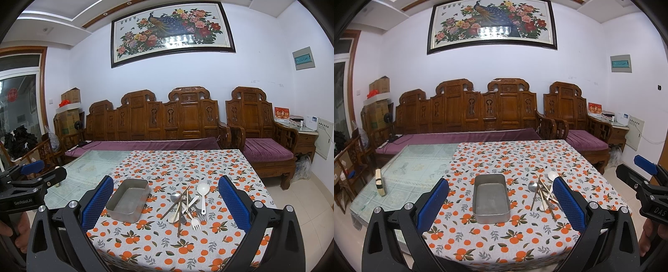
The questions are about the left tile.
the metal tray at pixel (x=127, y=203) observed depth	47 cm
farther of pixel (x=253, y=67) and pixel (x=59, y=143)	Pixel (x=59, y=143)
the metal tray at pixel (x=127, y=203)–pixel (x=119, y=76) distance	180 cm
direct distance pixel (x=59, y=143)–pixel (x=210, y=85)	237 cm
